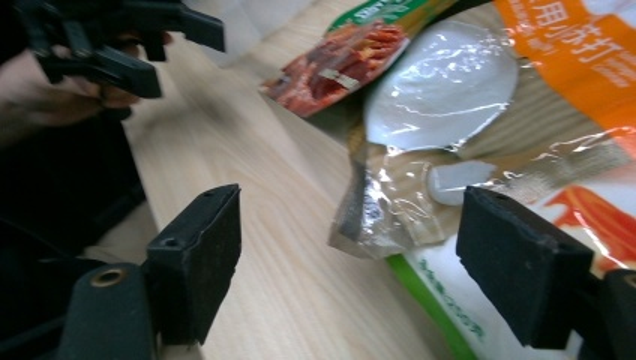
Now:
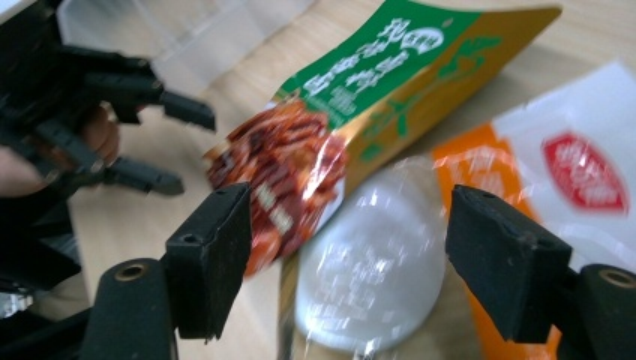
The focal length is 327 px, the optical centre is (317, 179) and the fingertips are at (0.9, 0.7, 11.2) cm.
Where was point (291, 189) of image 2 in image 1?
[354, 61]
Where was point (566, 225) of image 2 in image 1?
out of view
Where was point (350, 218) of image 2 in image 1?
[416, 57]
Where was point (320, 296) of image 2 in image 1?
[394, 112]
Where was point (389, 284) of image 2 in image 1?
[468, 77]
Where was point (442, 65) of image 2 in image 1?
out of view
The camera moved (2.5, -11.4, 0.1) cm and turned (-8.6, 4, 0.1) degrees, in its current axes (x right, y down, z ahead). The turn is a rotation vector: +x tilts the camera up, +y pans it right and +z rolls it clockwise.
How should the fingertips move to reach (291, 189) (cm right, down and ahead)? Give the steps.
In image 1: (354, 61)
Lens distortion: small
Corrected for the turn = (354, 61) rotated by (8.6, -4, -0.1) degrees = (332, 3)
Parallax in y = 3 - 189 = -186 px
Pixels from centre = 3 - 179 = -176 px
Depth = (focal length × move down - pixels from centre × move ahead) / parallax = (327 × (-11.4) - (-176) × 0.1) / (-186) = (-3727.8 - (-17.6)) / (-186) = -3710.2 / (-186) = 19.9 cm
Right of the camera = (x - centre x) × depth / focal length = (291 - 317) × 19.9 / 327 = -1.6 cm
Down from the camera = (y - centre y) × depth / focal length = (189 - 179) × 19.9 / 327 = 0.6 cm
Offset = (right, down, depth) - fingertips = (-1.6, 0.6, 19.9) - (0.9, 0.7, 11.2) = (-2.5, -0.1, 8.7) cm
Would the fingertips close on that exact spot? no
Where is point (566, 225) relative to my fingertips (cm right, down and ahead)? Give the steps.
In image 1: out of view, so can't triangulate
Depth by eye ≈ 13.3 cm
Right of the camera = (x - centre x) × depth / focal length = (566 - 317) × 13.3 / 327 = 10.1 cm
Down from the camera = (y - centre y) × depth / focal length = (225 - 179) × 13.3 / 327 = 1.9 cm
Offset = (right, down, depth) - fingertips = (10.1, 1.9, 13.3) - (0.9, 0.7, 11.2) = (9.2, 1.2, 2.1) cm
Would the fingertips close on that exact spot? no
